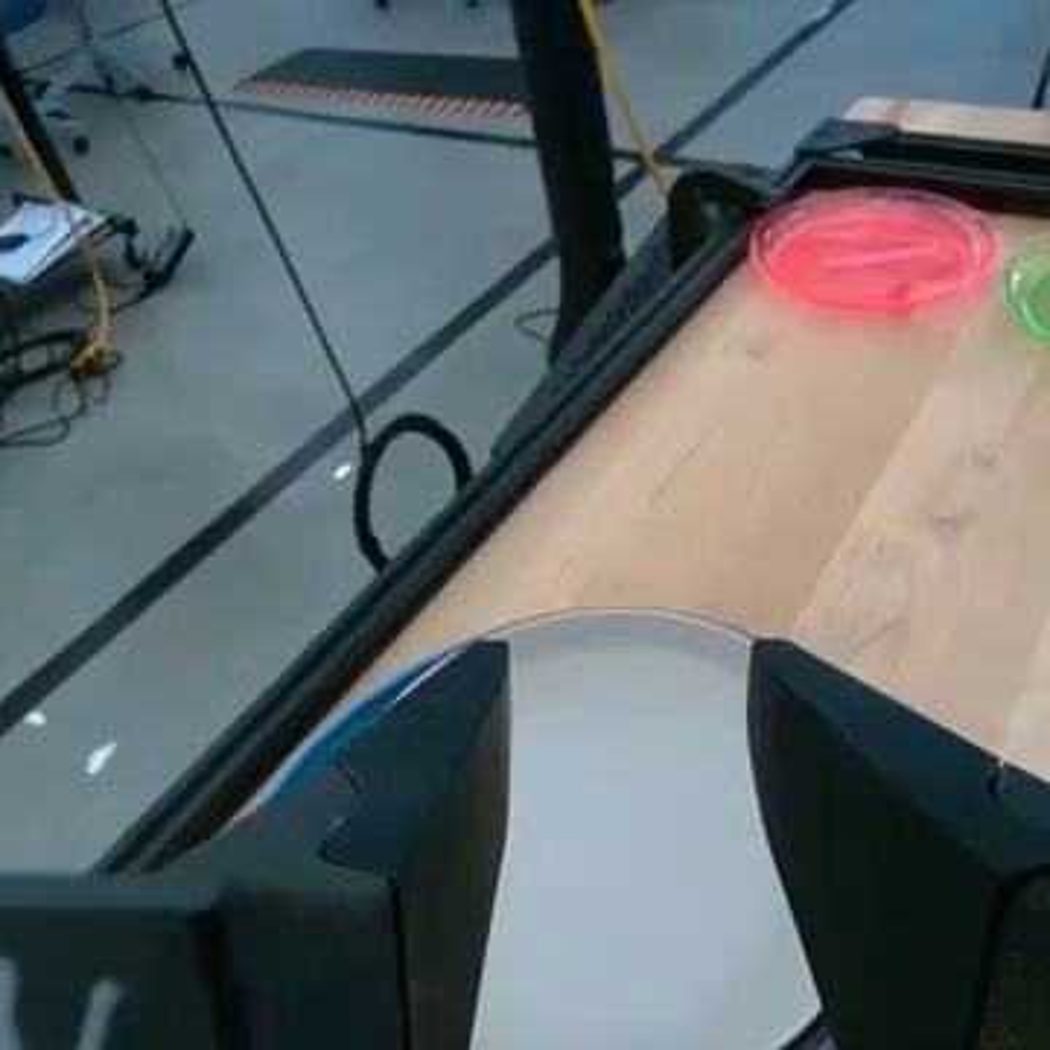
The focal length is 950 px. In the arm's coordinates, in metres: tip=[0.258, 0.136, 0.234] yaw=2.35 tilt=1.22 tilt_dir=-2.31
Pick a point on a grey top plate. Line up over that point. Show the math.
Grey top plate: pixel (608, 788)
Going straight down, the gripper lands: below the image
Gap right in the image ≈ -0.017 m
Gap up in the image ≈ 0.146 m
Image right, in the arm's axes = (cos(yaw), sin(yaw)) = (cos(2.35), sin(2.35)) = (-0.703, 0.711)
Image up, in the arm's axes = (-sin(yaw), cos(yaw)) = (-0.711, -0.703)
Move = gap right × image right + gap up × image up = -0.017 × (-0.703, 0.711) + 0.146 × (-0.711, -0.703) = (-0.092, -0.115) m
New position = tip + move = (0.258, 0.136) + (-0.092, -0.115) = (0.166, 0.021) m
Distance to move = √((-0.092)² + (-0.115)²) = 0.147 m
Already lined up (within 0.02 m)? 0.147 ≥ 0.02, so no
